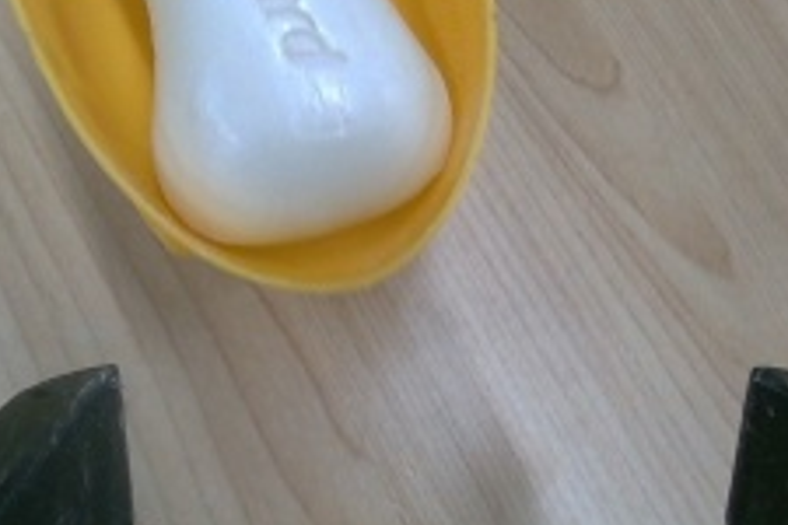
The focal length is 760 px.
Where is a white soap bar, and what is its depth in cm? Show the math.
Position in the image: (302, 96)
Edge pixels: (155, 102), (433, 63)
Apparent span = sqrt((433 - 155)^2 + (102 - 63)^2) = 281 px
Actual span: about 4.6 cm
Depth = focal length * actual span / apparent span = 760 * 4.6 / 281 = 12.4 cm
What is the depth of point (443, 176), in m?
0.128
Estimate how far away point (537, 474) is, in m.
0.167
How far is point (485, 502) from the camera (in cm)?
16.6
